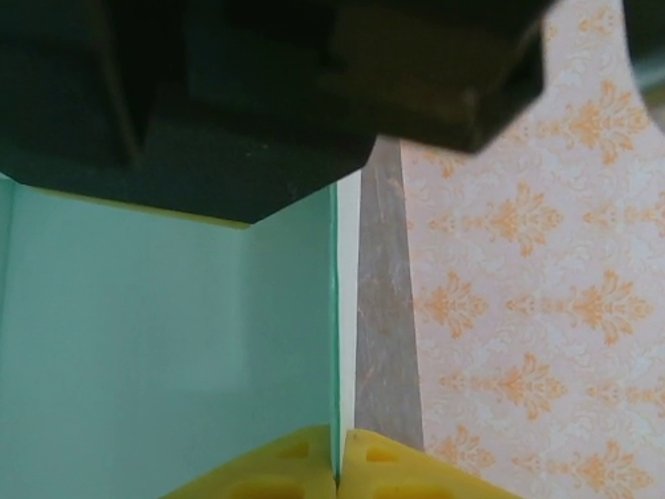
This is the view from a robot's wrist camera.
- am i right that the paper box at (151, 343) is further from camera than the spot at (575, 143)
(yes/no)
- no
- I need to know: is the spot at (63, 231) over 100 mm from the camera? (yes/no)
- yes
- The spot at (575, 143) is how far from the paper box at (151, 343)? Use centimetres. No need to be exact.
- ~36 cm
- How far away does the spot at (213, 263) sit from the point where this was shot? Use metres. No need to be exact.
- ~0.14 m
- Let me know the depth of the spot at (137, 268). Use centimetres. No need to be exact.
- ~15 cm
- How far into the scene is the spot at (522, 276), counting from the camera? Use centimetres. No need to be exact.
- ~43 cm
